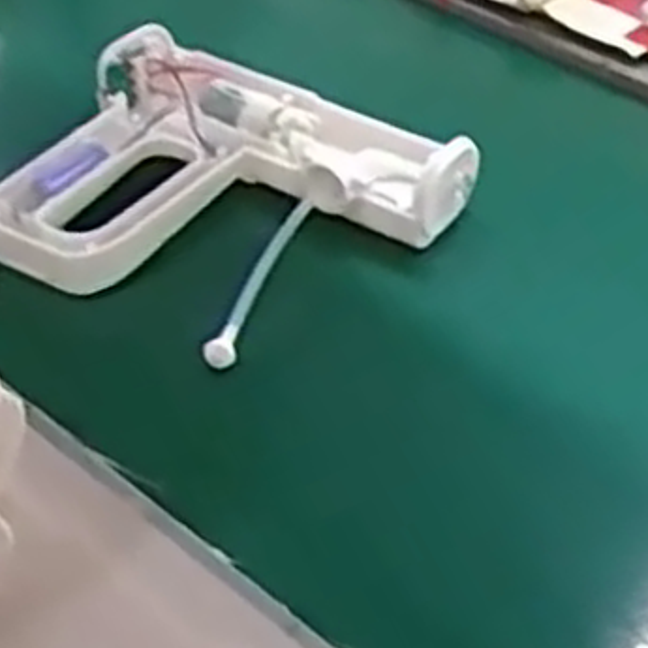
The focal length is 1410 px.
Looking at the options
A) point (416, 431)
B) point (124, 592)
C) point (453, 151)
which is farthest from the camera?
point (453, 151)

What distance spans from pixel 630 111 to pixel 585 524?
0.323m

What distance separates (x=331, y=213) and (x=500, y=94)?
0.272 metres

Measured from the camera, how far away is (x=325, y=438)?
638mm

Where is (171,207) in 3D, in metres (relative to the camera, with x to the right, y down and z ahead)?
(-0.077, -0.059, 0.709)

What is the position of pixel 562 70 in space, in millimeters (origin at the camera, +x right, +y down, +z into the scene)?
(146, -156, 870)

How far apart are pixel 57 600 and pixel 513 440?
0.201 metres

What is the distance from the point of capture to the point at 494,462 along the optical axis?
0.597 m

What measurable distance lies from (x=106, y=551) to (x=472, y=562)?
0.147 meters

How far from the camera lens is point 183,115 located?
2.568 ft

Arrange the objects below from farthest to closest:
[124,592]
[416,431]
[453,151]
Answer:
[453,151]
[416,431]
[124,592]

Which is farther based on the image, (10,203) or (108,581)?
(10,203)

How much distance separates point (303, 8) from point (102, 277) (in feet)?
1.234

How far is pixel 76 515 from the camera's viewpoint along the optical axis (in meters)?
0.571

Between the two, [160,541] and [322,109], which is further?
[322,109]

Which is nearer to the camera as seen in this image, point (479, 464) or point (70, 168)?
point (479, 464)

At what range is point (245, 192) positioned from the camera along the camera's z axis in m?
0.748

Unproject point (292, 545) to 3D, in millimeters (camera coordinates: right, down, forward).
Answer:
(-13, 92, 590)

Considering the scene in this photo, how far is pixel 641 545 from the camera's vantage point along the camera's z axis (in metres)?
0.563

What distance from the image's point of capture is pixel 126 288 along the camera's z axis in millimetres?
712

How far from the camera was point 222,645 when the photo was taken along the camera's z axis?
0.540 meters

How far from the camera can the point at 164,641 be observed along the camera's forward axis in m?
0.542

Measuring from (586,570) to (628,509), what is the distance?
33mm
